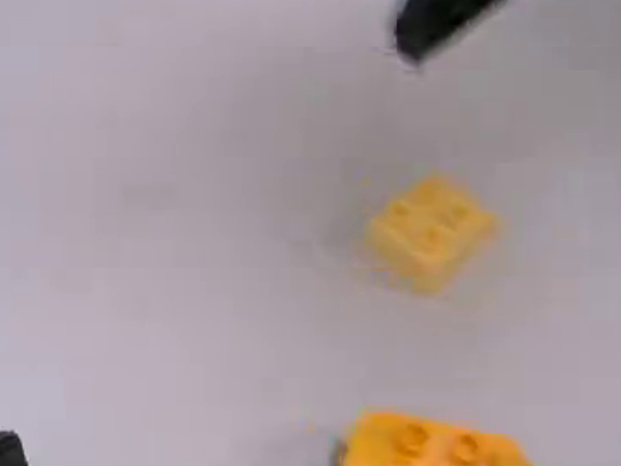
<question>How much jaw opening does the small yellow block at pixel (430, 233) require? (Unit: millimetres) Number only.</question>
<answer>47</answer>
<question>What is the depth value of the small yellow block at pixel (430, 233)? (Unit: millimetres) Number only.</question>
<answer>258</answer>
